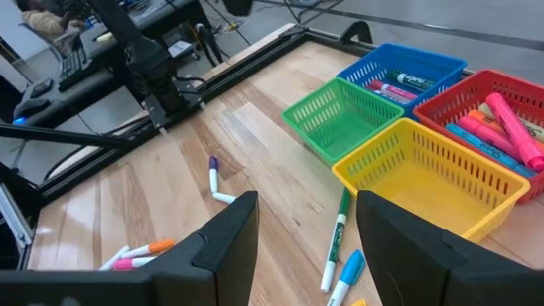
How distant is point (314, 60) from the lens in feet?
2.32

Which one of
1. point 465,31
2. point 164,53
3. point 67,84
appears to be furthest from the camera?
point 465,31

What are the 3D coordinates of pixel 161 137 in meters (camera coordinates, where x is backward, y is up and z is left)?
(-0.722, 0.035, 0.247)

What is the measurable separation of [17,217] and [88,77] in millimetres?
626

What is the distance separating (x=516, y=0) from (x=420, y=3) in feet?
2.26

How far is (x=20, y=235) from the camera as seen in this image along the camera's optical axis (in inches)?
23.91

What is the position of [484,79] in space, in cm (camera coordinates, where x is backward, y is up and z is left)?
(-38.5, 8.9, -26.1)

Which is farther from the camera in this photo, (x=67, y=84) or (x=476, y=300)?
(x=67, y=84)

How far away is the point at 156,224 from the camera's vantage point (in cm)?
51.0

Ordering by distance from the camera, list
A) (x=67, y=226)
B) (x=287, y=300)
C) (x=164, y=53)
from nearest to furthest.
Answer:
(x=287, y=300), (x=67, y=226), (x=164, y=53)

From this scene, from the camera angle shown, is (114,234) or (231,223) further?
(114,234)

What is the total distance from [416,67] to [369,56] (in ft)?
0.24

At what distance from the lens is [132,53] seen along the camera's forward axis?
0.64 meters

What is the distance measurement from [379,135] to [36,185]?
730 mm

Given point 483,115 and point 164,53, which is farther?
point 164,53

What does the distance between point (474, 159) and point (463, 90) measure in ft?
0.42

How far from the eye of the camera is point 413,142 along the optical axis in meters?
0.38

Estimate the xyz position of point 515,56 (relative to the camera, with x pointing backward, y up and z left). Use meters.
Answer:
(-1.723, 0.533, -1.343)

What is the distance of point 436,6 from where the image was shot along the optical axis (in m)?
2.46

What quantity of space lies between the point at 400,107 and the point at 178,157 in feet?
1.38

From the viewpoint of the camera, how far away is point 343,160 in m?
0.37

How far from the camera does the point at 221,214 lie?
87mm

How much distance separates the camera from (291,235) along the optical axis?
394 mm
